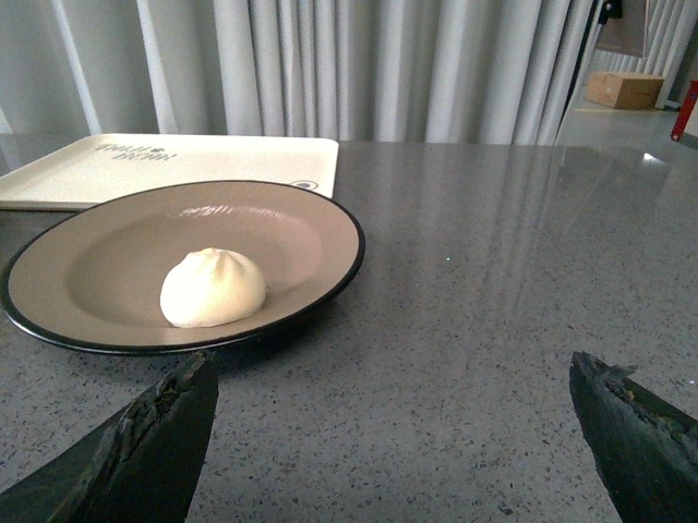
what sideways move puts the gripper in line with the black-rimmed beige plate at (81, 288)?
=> Left by 17.6 centimeters
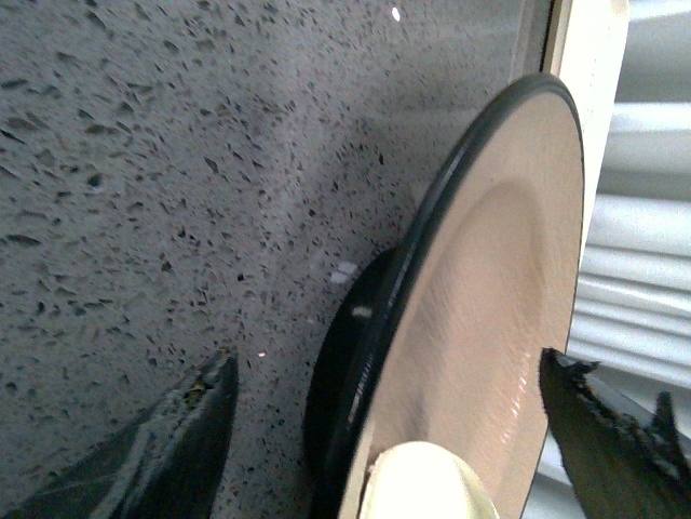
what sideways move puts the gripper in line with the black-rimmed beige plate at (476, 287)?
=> Right by 4.8 centimeters
